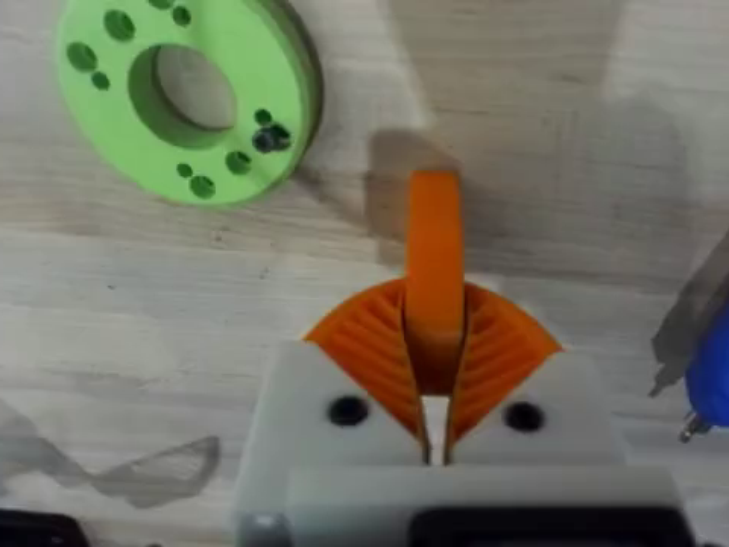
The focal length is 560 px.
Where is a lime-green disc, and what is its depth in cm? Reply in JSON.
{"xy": [195, 164], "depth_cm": 21.0}
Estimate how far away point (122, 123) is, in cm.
20.2
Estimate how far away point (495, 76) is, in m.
0.21
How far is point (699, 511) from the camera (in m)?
0.36
